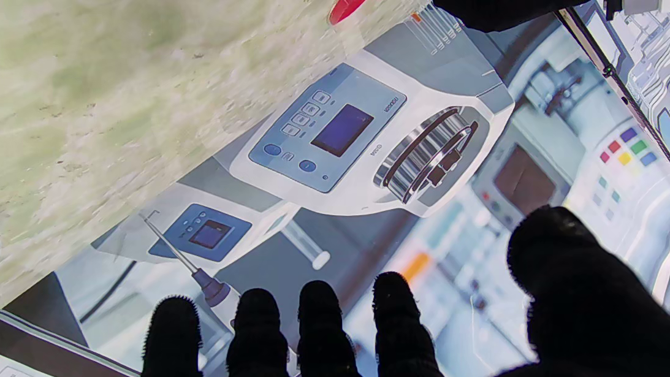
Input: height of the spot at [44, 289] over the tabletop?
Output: around 0.0 cm
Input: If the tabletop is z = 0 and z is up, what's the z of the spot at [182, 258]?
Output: around 8.9 cm
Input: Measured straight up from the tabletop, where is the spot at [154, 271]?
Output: around 7.5 cm
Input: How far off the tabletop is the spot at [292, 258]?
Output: around 21.1 cm
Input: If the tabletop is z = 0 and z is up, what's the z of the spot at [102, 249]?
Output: around 0.0 cm
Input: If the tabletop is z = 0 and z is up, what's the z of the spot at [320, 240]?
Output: around 22.3 cm
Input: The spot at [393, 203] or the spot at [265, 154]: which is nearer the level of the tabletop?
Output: the spot at [265, 154]
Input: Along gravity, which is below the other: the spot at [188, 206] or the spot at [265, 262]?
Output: the spot at [188, 206]
